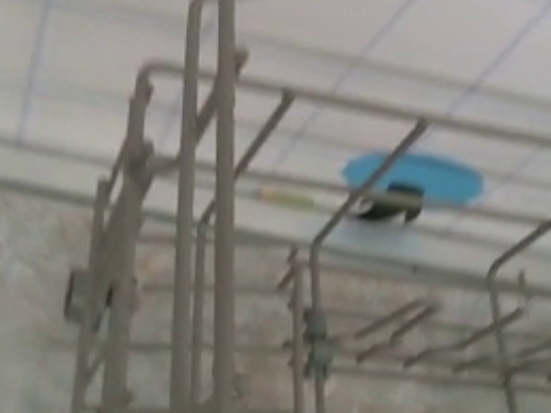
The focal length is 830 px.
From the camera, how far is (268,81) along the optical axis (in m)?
0.428

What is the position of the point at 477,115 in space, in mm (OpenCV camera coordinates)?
(110, -50, 453)

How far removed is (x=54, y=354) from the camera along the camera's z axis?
1.368ft

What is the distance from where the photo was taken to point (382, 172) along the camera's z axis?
47.4 centimetres

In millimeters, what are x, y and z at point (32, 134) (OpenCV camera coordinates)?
(-140, -42, 474)

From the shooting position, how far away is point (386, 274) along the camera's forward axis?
515mm

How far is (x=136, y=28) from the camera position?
39.6 centimetres

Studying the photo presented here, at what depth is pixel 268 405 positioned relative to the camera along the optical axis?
44.5 centimetres

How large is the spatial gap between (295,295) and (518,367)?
0.139 meters

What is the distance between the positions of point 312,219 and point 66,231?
0.153m

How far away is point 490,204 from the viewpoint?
0.531 meters

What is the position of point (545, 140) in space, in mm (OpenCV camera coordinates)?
(150, -37, 465)

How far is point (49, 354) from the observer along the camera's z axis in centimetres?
41.6

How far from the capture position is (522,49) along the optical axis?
1.332 ft
